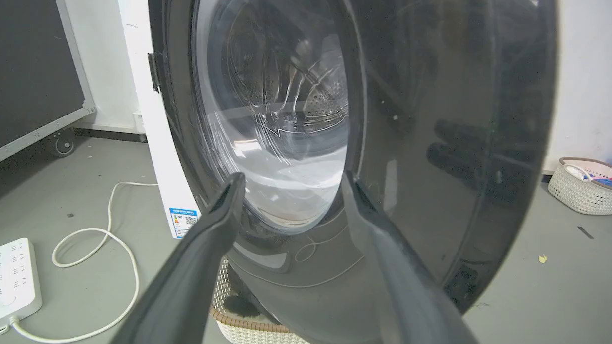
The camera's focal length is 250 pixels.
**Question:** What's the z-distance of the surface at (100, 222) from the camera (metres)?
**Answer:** 0.703 metres

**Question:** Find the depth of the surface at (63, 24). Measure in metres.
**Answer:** 0.811 metres

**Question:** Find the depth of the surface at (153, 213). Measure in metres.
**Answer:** 0.753 metres

